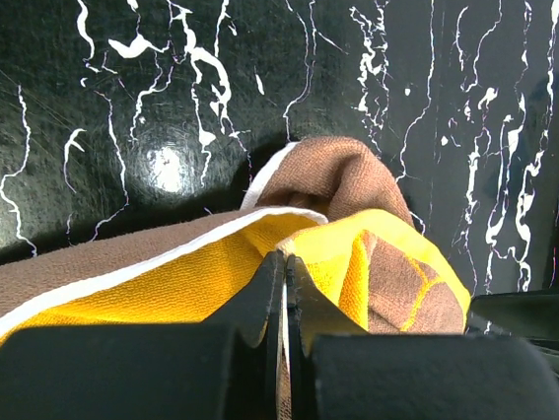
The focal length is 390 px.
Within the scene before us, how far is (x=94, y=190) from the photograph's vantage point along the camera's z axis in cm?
17.2

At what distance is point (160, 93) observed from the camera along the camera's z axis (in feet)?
0.583

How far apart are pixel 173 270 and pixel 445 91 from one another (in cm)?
21.1

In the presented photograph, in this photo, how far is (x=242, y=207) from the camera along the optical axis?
19.2 cm

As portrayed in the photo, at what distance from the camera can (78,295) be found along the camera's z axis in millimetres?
139

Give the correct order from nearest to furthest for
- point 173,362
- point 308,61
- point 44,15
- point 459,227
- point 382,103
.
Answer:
point 173,362
point 44,15
point 308,61
point 382,103
point 459,227

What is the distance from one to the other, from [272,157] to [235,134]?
0.080 feet

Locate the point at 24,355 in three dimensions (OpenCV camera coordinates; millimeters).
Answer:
(-22, 12, 33)

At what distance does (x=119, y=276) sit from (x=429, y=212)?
21.1cm

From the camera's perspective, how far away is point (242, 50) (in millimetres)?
191

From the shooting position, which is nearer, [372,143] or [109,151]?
[109,151]

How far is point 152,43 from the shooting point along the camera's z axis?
0.566 feet

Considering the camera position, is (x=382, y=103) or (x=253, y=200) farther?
(x=382, y=103)

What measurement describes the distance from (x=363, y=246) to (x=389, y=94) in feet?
0.369

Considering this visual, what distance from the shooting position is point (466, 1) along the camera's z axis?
253 millimetres

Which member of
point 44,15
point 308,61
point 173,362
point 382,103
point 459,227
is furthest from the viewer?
point 459,227

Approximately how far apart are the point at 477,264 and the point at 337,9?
22.6cm

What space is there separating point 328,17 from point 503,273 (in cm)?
26.3

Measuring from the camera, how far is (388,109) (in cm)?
23.9

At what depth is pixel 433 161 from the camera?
264mm

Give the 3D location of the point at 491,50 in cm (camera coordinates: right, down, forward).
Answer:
(15.2, -11.4, 27.1)

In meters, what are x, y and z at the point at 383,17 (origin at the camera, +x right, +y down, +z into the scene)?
(0.061, -0.113, 0.225)

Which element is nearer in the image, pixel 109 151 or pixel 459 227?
pixel 109 151
